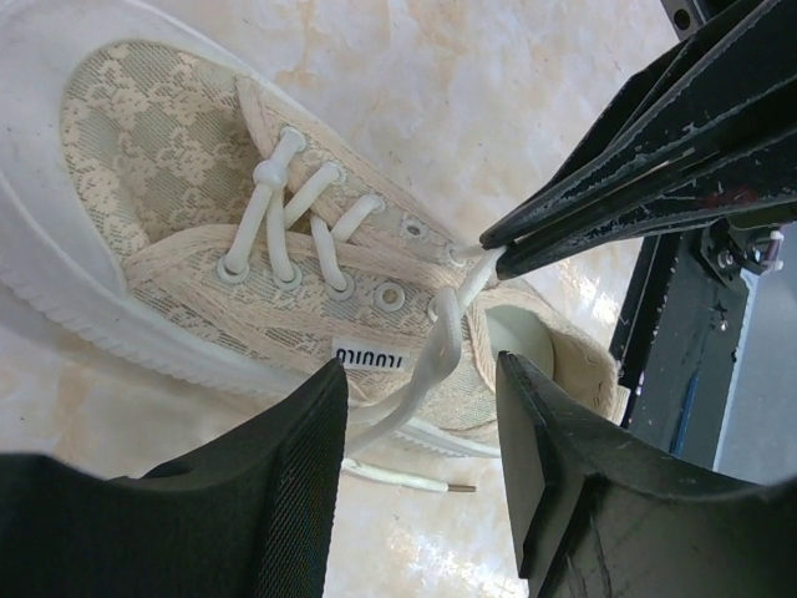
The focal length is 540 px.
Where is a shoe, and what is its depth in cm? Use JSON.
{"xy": [168, 206], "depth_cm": 15.5}
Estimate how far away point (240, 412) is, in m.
0.205
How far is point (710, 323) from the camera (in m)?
0.432
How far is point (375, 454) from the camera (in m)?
0.242
